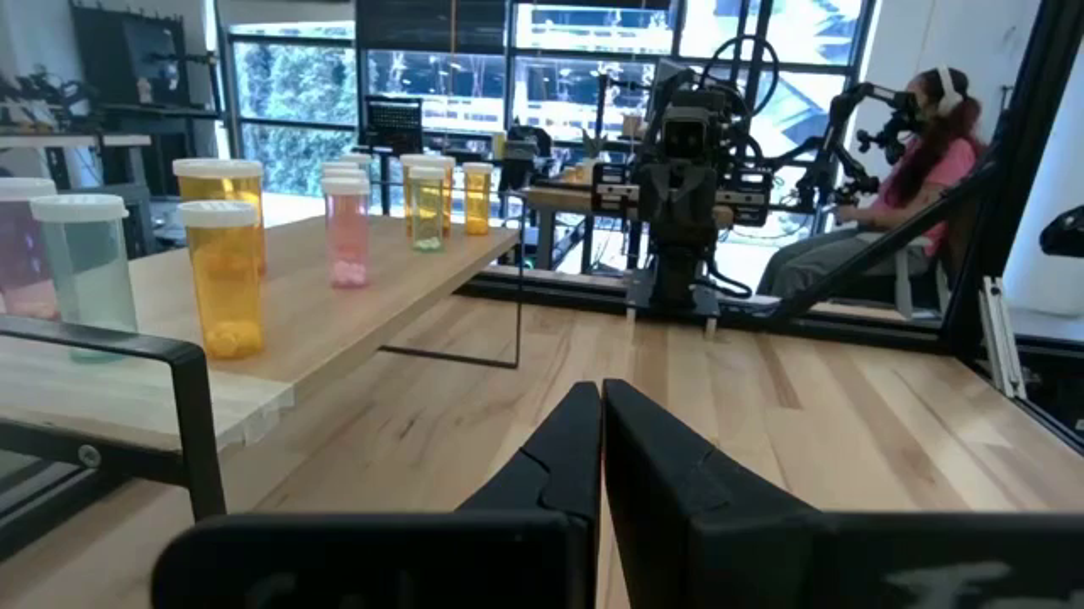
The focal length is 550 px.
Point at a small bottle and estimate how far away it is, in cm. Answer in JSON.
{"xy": [221, 220], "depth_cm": 20.8}
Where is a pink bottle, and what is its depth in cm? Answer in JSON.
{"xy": [344, 188], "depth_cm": 30.8}
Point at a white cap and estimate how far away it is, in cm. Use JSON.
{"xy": [61, 208], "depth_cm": 19.7}
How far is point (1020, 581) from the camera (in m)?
0.036
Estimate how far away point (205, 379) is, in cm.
15.9
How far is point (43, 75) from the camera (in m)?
3.055
